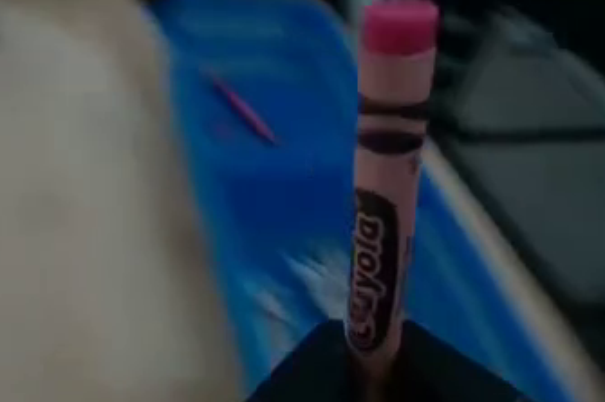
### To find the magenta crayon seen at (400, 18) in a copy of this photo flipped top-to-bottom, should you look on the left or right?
right

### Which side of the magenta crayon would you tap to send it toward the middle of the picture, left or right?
right

